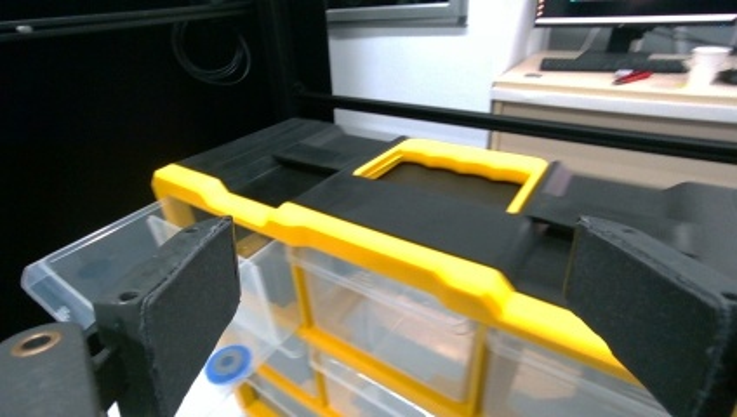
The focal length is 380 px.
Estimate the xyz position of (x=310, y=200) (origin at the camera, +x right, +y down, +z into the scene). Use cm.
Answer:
(-3.4, -0.4, 22.2)

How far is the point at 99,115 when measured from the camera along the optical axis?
1102 millimetres

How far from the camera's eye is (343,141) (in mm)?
323

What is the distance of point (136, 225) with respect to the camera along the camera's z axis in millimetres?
268

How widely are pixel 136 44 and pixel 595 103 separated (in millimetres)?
1376

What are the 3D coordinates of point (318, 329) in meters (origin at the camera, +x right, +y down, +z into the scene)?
(-0.034, 0.085, 0.264)

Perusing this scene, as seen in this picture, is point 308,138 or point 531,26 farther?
point 531,26

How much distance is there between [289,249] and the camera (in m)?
0.22

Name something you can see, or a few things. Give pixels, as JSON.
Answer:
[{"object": "small blue ring", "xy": [228, 364]}]

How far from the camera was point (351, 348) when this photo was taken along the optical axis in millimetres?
250

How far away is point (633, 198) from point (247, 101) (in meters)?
1.46

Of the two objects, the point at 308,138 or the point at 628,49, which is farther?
the point at 628,49

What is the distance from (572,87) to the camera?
3.757ft

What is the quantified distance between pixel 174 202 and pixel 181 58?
1.17 meters

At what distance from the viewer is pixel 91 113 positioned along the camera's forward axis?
1085mm

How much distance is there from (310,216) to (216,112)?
4.414 feet

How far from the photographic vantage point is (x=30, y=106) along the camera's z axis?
3.185ft

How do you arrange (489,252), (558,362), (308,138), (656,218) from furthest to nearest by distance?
(308,138) > (656,218) > (489,252) > (558,362)
